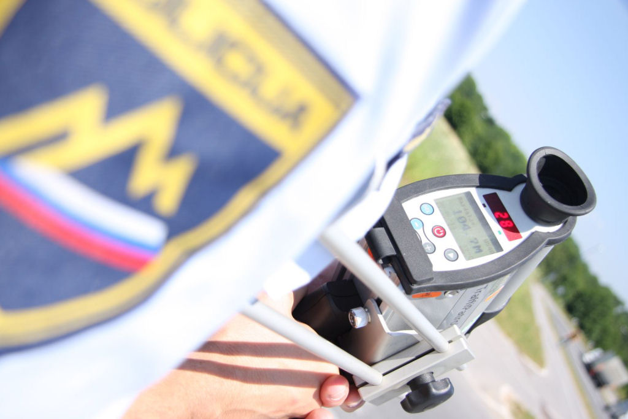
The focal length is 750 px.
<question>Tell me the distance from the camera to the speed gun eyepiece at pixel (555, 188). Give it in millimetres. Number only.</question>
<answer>499</answer>
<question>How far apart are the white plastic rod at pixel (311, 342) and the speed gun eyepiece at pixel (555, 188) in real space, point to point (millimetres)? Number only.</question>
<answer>215</answer>
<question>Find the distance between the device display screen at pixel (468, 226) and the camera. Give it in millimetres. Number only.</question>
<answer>488</answer>
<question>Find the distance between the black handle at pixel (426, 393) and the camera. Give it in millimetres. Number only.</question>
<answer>467</answer>
